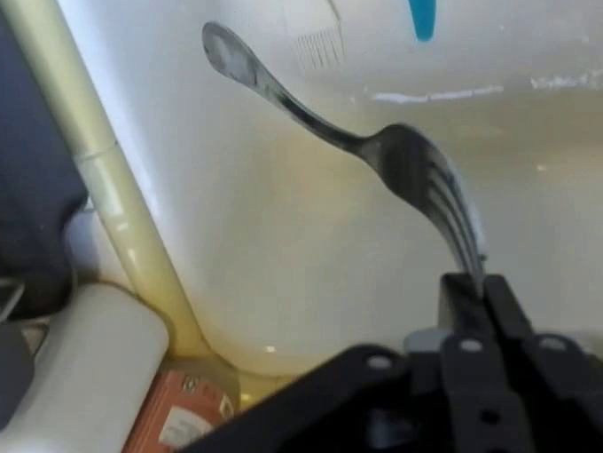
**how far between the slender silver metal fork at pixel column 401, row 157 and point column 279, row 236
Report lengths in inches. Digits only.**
12.6

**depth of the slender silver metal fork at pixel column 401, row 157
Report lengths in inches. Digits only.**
7.0

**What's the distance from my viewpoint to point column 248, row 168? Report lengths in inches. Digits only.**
19.6

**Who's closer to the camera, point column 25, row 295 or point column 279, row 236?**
point column 25, row 295

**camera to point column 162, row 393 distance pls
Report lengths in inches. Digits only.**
16.0

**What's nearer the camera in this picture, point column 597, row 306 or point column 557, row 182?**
point column 597, row 306

